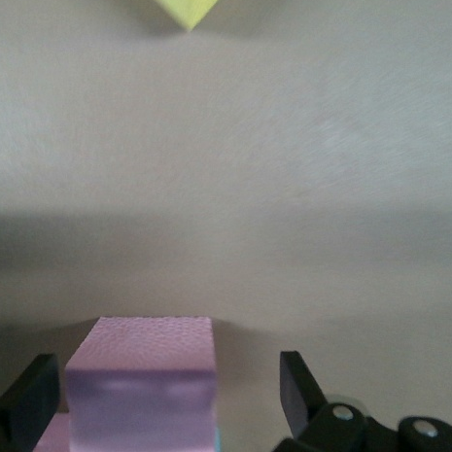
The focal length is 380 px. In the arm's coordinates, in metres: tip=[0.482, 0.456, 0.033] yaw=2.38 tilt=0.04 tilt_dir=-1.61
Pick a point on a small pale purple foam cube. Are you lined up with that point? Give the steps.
Small pale purple foam cube: at (140, 376)
Where the gripper would land: (170, 357)
Error right in the image: about -0.010 m
Error up in the image: about 0.003 m
Image right, in the arm's axes = (cos(yaw), sin(yaw)) = (cos(2.38), sin(2.38)) = (-0.724, 0.690)
Image up, in the arm's axes = (-sin(yaw), cos(yaw)) = (-0.690, -0.724)
Move = error right * image right + error up * image up = -0.010 * (-0.724, 0.690) + 0.003 * (-0.690, -0.724) = (0.005, -0.009) m
New position = tip + move = (0.482, 0.456) + (0.005, -0.009) = (0.487, 0.447) m
Distance to move = sqrt(0.005^2 + (-0.009)^2) = 0.010 m
Lined up (within 0.02 m)? 0.010 < 0.02, so yes
